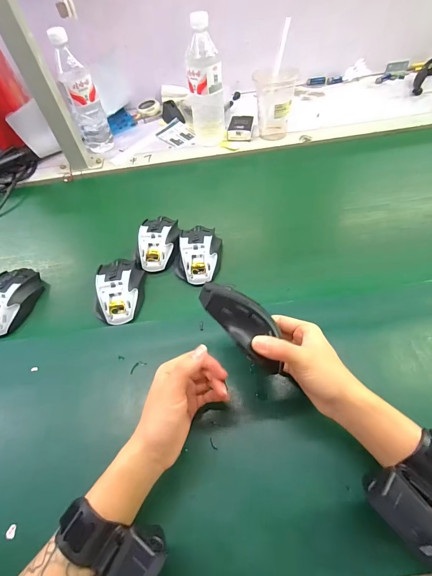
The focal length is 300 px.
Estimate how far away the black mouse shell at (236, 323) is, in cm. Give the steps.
Endpoints: (204, 285), (282, 370)
True size ~ 11.5 cm
Apparent size = sqrt((282 - 204)**2 + (370 - 285)**2) = 115 px
Distance from the camera = focal length * true size / apparent size = 300 * 11.5 / 115 = 30.0 cm
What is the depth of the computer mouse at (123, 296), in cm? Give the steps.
Endpoints: (120, 259), (120, 325)
True size ~ 10.1 cm
Apparent size = 325 - 259 = 66 px
Distance from the camera = focal length * true size / apparent size = 300 * 10.1 / 66 = 45.9 cm
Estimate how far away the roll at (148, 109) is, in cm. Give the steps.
Endpoints: (137, 108), (160, 108)
True size ~ 6.3 cm
Apparent size = 160 - 137 = 23 px
Distance from the camera = focal length * true size / apparent size = 300 * 6.3 / 23 = 82.2 cm
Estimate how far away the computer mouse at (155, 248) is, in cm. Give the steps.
Endpoints: (158, 217), (157, 272)
True size ~ 9.4 cm
Apparent size = sqrt((158 - 157)**2 + (272 - 217)**2) = 55 px
Distance from the camera = focal length * true size / apparent size = 300 * 9.4 / 55 = 51.3 cm
